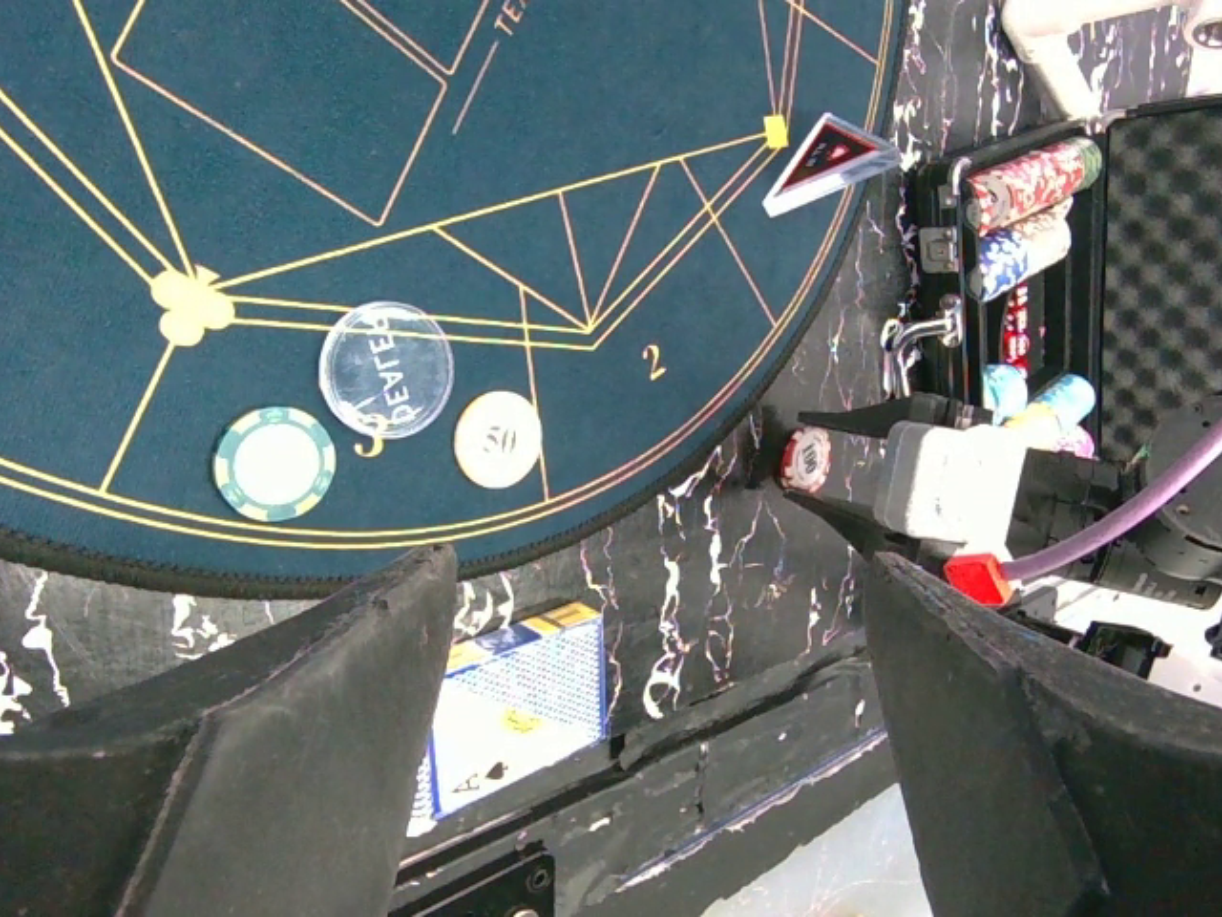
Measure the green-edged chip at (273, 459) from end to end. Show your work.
Actual span ~ 3.9 cm
Edge pixels: (273, 407), (273, 520)
Apparent span = 520 - 407 = 113 px
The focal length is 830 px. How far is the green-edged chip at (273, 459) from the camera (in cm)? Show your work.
Depth = focal length * actual span / apparent span = 830 * 3.9 / 113 = 28.6 cm
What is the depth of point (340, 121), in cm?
27.9
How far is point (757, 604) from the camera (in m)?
0.496
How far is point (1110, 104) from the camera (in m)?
0.717
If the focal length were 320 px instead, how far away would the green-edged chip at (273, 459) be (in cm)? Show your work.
Depth = focal length * actual span / apparent span = 320 * 3.9 / 113 = 11.0 cm
